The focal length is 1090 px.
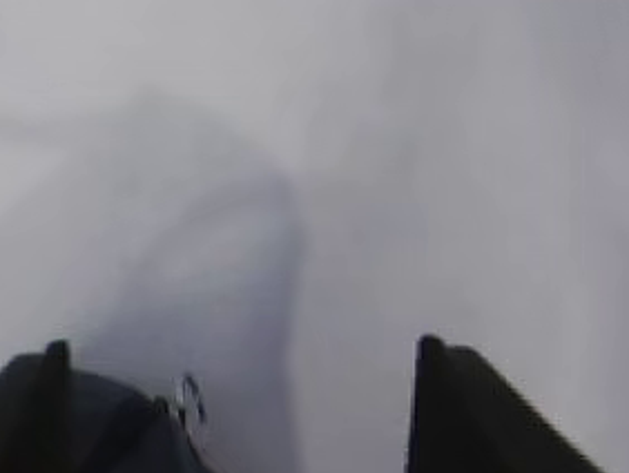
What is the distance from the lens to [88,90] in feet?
1.603

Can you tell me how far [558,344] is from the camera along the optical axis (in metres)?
0.432

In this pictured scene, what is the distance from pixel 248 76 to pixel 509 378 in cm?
17.0

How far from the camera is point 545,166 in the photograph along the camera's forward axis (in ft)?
1.485

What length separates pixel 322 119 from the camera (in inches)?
18.51

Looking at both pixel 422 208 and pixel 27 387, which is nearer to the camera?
pixel 27 387

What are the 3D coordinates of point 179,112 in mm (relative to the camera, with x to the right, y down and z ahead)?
(-60, -55, 480)

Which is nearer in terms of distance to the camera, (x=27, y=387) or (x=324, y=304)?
(x=27, y=387)

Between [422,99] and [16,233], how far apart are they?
18.6 cm

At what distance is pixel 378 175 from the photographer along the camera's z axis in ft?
1.509

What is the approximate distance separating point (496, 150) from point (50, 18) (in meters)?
0.214

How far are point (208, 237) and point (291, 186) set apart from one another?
0.135 ft

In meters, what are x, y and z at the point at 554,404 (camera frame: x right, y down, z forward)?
(0.091, 0.064, 0.426)

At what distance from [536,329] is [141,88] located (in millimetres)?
200

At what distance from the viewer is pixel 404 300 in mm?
444

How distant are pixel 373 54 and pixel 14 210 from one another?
0.565 ft

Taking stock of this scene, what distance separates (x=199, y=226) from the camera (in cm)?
46.3

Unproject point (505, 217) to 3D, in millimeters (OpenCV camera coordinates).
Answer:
(77, -8, 449)

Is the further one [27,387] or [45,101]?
[45,101]

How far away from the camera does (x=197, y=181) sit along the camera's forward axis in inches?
18.47

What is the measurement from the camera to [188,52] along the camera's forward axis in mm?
488
